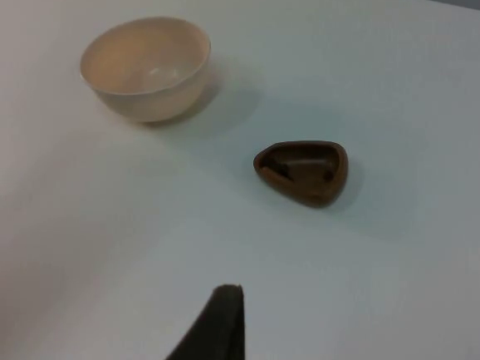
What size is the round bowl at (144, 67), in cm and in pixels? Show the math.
Physical size ≈ 13.8 cm
Edge pixels: (80, 69), (206, 69)
Size in the image = 206 - 80 = 126 px
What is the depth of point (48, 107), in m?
0.620
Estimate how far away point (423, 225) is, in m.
0.465
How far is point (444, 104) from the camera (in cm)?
57.1
